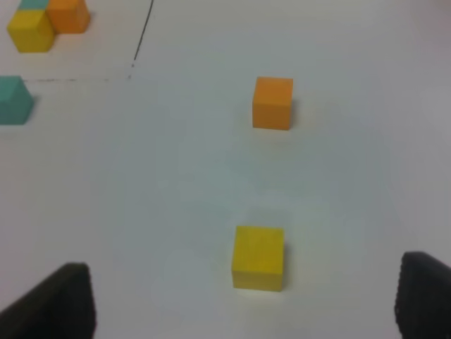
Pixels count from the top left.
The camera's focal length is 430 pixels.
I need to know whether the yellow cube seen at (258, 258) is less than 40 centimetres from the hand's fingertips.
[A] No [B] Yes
B

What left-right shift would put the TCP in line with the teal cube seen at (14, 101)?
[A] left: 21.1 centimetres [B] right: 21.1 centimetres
A

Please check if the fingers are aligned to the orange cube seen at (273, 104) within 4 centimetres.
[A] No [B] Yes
A

